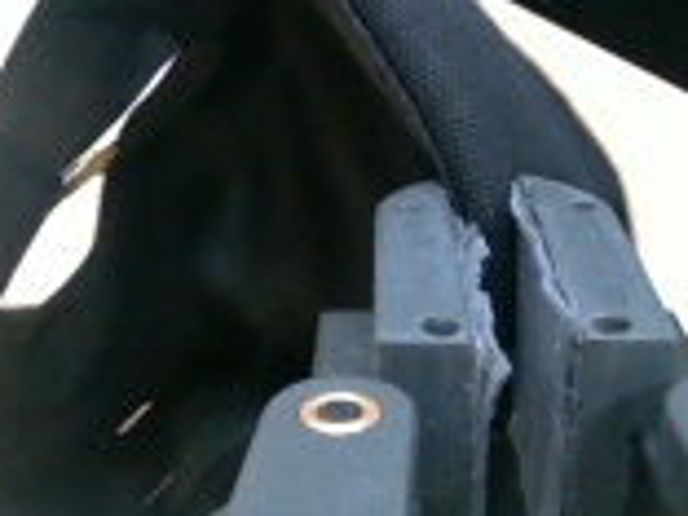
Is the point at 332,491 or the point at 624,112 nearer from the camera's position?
the point at 332,491

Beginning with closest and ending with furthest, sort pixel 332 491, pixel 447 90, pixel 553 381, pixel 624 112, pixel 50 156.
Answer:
pixel 332 491 → pixel 553 381 → pixel 447 90 → pixel 50 156 → pixel 624 112

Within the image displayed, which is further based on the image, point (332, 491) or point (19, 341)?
point (19, 341)

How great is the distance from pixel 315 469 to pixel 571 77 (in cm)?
50.9

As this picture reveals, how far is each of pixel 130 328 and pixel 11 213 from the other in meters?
0.040

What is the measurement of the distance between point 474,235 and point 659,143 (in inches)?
16.42

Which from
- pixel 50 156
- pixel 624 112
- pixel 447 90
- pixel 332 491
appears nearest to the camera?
pixel 332 491

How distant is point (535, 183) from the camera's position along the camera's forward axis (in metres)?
0.116

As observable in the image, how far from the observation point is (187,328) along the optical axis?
0.231 m

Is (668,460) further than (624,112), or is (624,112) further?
(624,112)

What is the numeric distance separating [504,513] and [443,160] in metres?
0.043

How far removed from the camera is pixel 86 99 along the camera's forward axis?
196mm

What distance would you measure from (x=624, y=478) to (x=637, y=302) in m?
0.015

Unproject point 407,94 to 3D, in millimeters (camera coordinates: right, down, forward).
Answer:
(8, -21, 120)

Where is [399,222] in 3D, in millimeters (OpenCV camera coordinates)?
(6, -4, 110)

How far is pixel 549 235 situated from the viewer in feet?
0.312

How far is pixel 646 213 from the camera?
1.447 ft

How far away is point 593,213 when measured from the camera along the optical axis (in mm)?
103

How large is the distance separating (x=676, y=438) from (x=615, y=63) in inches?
20.75

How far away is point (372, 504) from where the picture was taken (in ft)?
0.207

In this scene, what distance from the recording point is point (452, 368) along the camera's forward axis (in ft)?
0.271

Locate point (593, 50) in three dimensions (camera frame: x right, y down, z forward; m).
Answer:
(0.152, -0.127, 0.570)

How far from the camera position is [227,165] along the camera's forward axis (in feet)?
0.688
